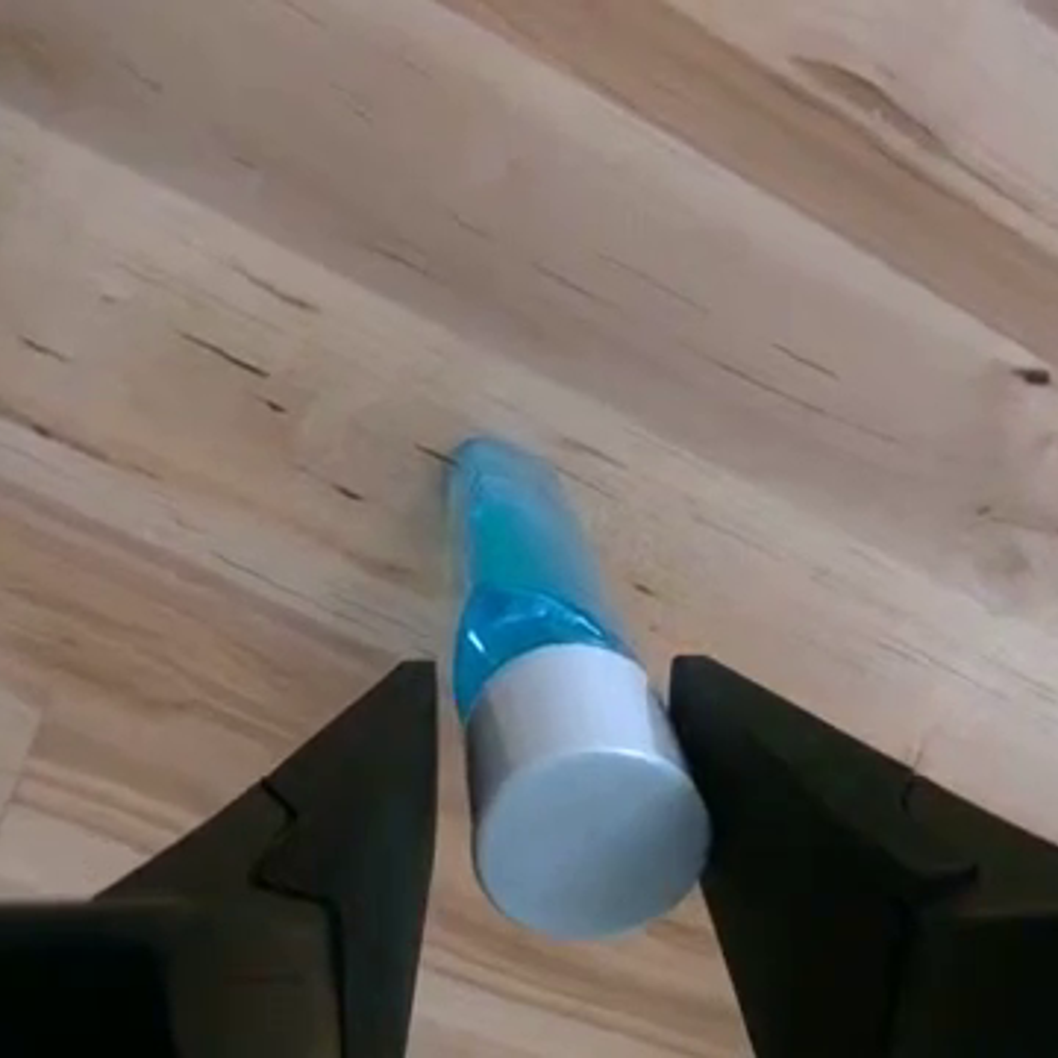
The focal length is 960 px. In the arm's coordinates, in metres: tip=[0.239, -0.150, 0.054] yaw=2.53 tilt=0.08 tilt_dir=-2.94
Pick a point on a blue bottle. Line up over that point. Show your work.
Blue bottle: at (586, 797)
Spot straight below the gripper: (569, 690)
Gap right in the image ≈ -0.003 m
Gap up in the image ≈ 0.003 m
Image right, in the arm's axes = (cos(yaw), sin(yaw)) = (cos(2.53), sin(2.53)) = (-0.819, 0.574)
Image up, in the arm's axes = (-sin(yaw), cos(yaw)) = (-0.574, -0.819)
Move = gap right * image right + gap up * image up = -0.003 * (-0.819, 0.574) + 0.003 * (-0.574, -0.819) = (0.001, -0.004) m
New position = tip + move = (0.239, -0.150) + (0.001, -0.004) = (0.240, -0.154) m
Distance to move = sqrt(0.001^2 + (-0.004)^2) = 0.004 m
Already lined up (within 0.02 m)? 0.004 < 0.02, so yes
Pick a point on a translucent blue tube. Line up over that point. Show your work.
Translucent blue tube: at (506, 509)
Spot straight below the gripper: (569, 690)
Gap right in the image ≈ -0.005 m
Gap up in the image ≈ 0.012 m
Image right, in the arm's axes = (cos(yaw), sin(yaw)) = (cos(2.53), sin(2.53)) = (-0.819, 0.574)
Image up, in the arm's axes = (-sin(yaw), cos(yaw)) = (-0.574, -0.819)
Move = gap right * image right + gap up * image up = -0.005 * (-0.819, 0.574) + 0.012 * (-0.574, -0.819) = (-0.003, -0.013) m
New position = tip + move = (0.239, -0.150) + (-0.003, -0.013) = (0.236, -0.163) m
Distance to move = sqrt((-0.003)^2 + (-0.013)^2) = 0.013 m
Already lined up (within 0.02 m)? 0.013 < 0.02, so yes
